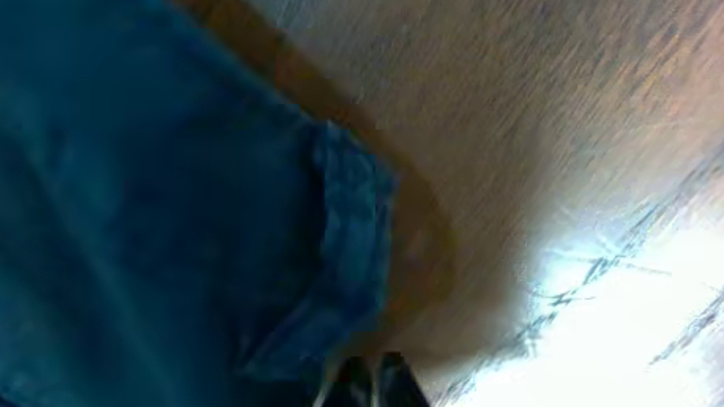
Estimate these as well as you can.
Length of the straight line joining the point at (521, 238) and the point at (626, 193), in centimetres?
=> 1.9cm
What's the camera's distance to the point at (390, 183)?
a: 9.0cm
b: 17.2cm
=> a
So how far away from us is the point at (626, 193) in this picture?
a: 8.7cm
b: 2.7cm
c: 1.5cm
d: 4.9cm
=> a
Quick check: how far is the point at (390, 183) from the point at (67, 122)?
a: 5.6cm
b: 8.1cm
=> a
